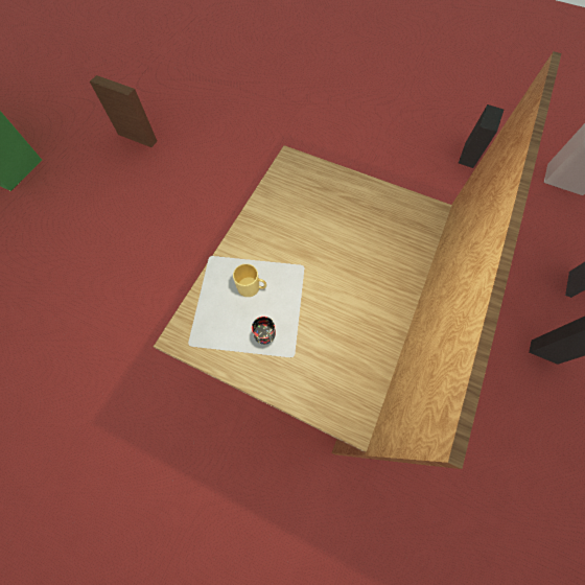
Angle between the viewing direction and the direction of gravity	24 deg
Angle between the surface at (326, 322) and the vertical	90 deg
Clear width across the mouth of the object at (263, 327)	71 millimeters
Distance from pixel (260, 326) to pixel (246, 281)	175 millimeters
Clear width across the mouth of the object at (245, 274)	76 millimeters
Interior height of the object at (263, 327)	66 millimeters
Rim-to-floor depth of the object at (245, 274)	92 millimeters
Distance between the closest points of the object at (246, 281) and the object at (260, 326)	103 millimeters
